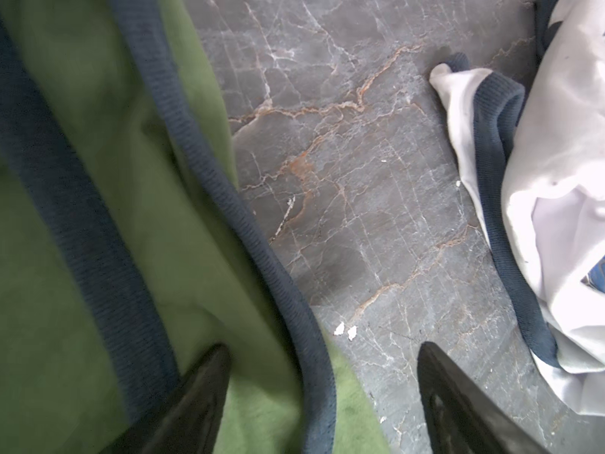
1. From this vantage point, how far off is the point at (528,234)?
1: 46.6 cm
2: 19.9 cm
3: 13.0 cm
4: 30.5 cm
3
2. Would you say the point at (466,36) sits under 10 cm away from the camera?
1: Yes
2: No
2
3. whats closer to the camera the point at (451,429) or the point at (400,147)
1: the point at (451,429)
2: the point at (400,147)
1
4. what depth is the point at (472,356) at
1: 7.5 cm
2: 60.9 cm
3: 15.1 cm
4: 30.3 cm
3
